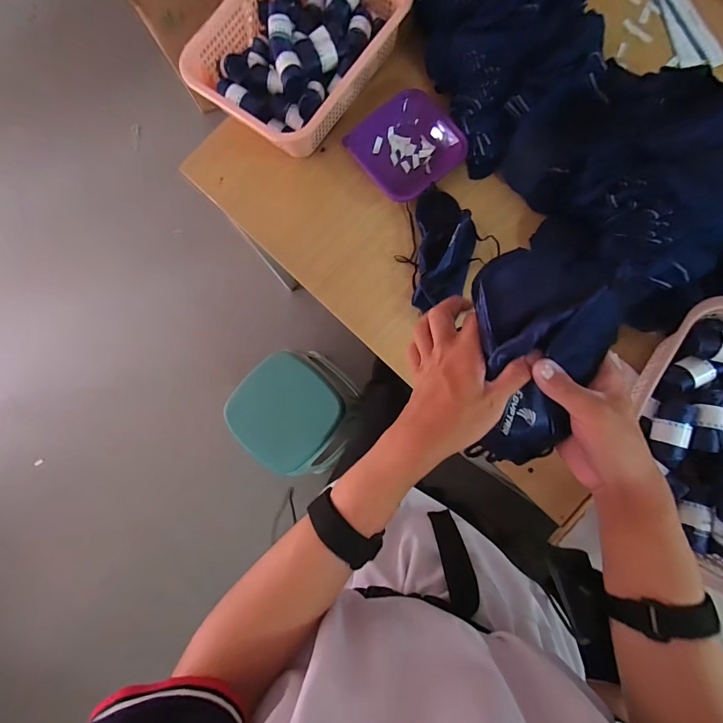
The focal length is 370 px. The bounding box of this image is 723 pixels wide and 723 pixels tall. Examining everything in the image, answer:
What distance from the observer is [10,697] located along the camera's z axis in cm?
178.7

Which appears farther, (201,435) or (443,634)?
(201,435)

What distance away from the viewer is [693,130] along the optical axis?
1.543ft

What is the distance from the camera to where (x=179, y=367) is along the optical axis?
215.3 centimetres

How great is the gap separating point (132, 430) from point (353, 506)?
2.393m

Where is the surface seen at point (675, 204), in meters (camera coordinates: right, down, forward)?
(0.402, -0.201, 0.477)

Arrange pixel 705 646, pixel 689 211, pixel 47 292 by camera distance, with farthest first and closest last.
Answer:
pixel 47 292 → pixel 689 211 → pixel 705 646

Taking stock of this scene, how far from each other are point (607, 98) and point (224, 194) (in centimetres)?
67.0

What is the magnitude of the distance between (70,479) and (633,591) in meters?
2.659

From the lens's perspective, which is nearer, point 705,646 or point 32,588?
point 705,646

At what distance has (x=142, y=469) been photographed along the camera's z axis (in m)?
2.185

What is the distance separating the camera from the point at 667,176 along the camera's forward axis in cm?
47.6

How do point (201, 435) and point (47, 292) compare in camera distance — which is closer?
point (47, 292)

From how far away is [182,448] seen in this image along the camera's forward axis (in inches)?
88.34

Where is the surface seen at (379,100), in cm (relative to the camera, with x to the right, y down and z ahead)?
(3.3, -49.2, 70.2)

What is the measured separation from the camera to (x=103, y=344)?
205.5 cm

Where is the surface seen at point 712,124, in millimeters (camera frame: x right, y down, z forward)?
(431, -291, 457)

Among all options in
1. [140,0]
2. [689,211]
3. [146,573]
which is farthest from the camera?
[146,573]

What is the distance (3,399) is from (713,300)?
104.58 inches

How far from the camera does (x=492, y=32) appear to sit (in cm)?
58.3

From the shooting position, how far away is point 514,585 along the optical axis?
433mm

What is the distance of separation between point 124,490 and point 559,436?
2.510m

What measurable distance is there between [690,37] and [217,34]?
0.854 meters
